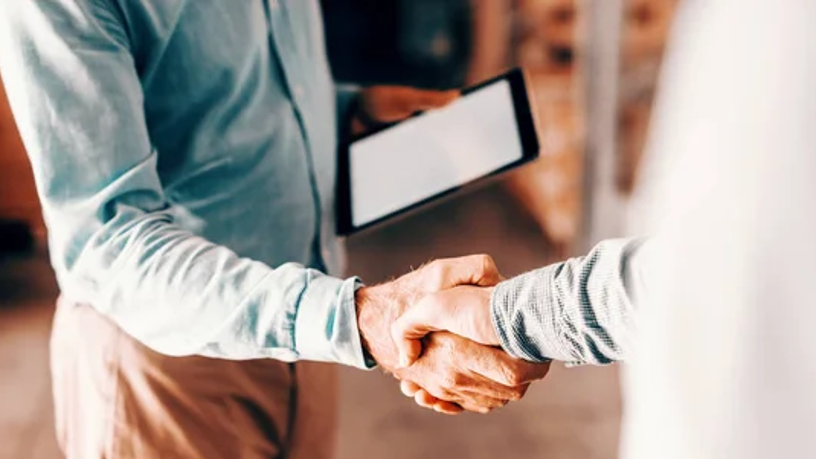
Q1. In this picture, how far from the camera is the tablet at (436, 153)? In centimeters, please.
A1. 124.7

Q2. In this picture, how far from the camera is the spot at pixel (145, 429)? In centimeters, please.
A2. 114.0

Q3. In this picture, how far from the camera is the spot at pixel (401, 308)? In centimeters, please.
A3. 101.2

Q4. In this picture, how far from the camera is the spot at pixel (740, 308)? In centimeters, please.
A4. 68.5

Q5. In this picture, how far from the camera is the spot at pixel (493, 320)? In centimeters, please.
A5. 97.2

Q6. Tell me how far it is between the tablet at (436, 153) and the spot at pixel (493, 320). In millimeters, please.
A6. 325

